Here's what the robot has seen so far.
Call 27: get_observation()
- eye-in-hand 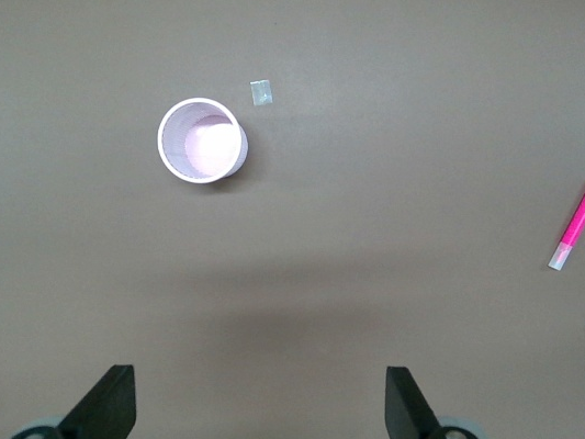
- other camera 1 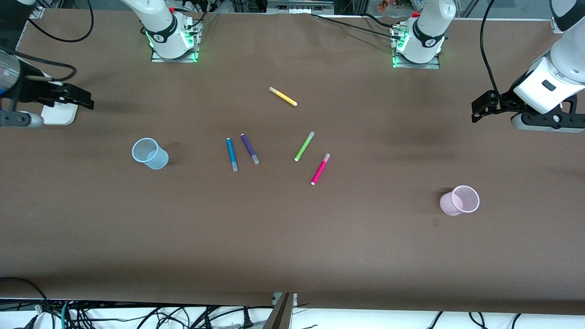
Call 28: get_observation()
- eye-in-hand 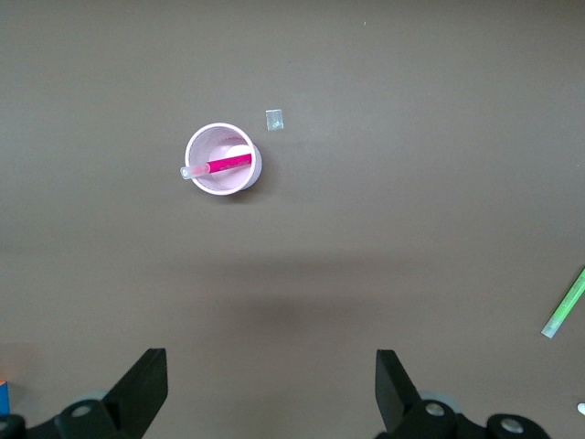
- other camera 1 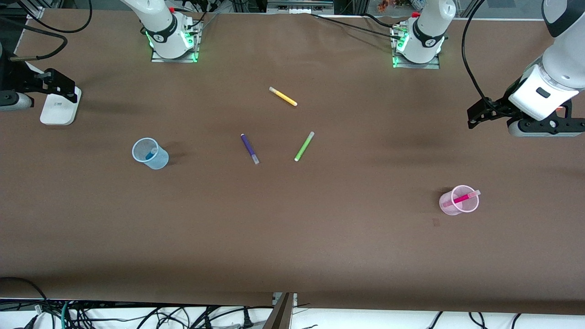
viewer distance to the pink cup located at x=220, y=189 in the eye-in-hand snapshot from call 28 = 48 centimeters
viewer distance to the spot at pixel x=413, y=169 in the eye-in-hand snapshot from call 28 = 52 centimeters
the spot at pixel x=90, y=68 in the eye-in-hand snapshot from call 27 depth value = 52 centimeters
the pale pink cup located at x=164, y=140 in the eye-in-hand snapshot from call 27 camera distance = 46 centimeters
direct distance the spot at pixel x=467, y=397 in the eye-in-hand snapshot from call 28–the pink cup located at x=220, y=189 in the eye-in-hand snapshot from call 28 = 51 centimeters
